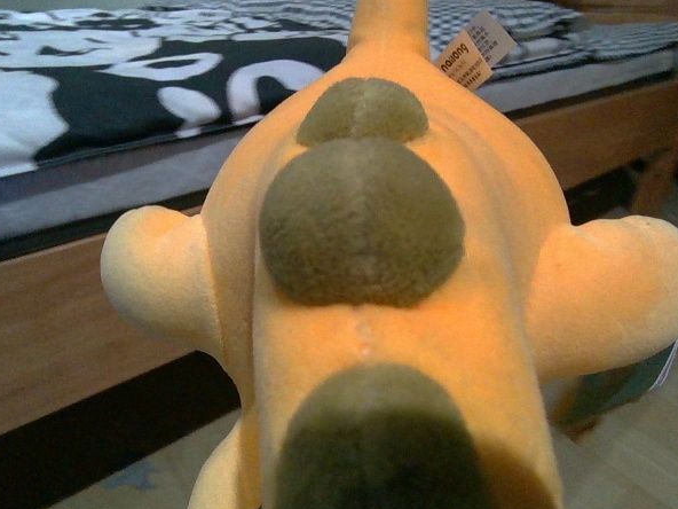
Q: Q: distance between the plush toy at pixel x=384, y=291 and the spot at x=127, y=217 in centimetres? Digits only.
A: 11.0
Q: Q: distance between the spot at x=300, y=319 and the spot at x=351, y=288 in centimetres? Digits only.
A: 0.9
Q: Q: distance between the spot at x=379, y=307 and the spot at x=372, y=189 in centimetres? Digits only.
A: 1.6
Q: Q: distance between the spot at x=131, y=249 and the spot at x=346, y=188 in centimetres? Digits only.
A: 9.6
